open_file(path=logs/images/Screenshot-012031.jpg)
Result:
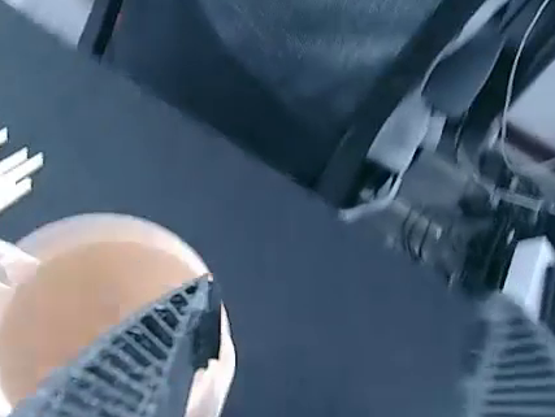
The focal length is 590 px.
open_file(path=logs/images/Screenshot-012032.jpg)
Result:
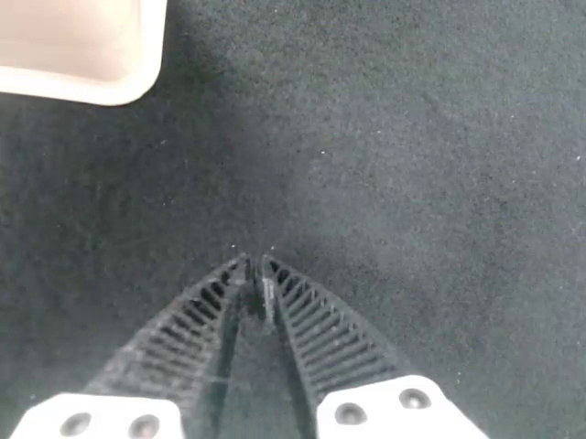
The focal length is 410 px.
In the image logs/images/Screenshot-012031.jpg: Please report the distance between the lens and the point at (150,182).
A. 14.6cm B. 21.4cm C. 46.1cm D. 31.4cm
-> C
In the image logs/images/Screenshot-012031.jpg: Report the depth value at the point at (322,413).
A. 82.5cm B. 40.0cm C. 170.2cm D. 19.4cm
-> B
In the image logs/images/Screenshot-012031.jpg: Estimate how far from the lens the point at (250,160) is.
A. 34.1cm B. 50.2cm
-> B
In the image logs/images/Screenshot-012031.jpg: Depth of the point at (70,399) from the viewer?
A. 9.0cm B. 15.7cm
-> A
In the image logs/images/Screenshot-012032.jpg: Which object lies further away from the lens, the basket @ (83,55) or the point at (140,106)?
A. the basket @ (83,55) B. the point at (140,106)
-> B
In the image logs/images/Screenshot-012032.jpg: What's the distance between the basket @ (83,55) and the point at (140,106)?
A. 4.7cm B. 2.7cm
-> B
